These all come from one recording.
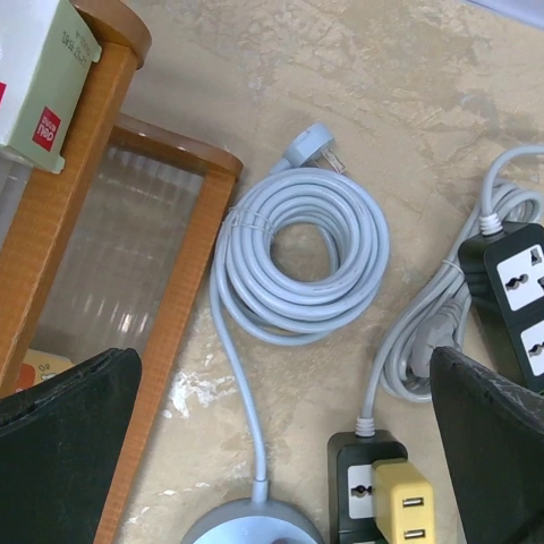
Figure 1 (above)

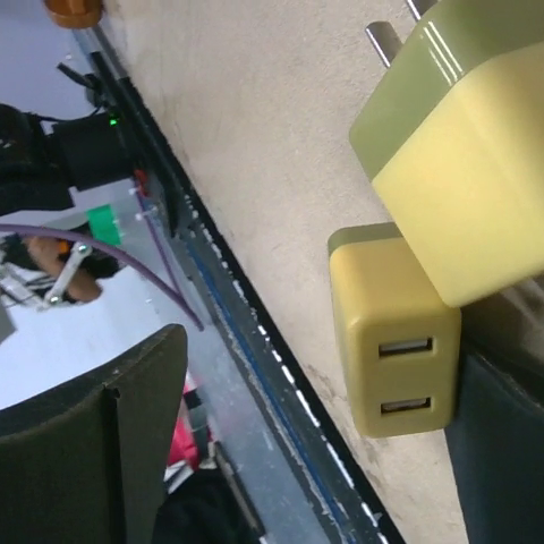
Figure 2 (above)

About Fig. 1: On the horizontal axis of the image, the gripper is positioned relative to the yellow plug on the left.
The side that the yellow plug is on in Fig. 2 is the right.
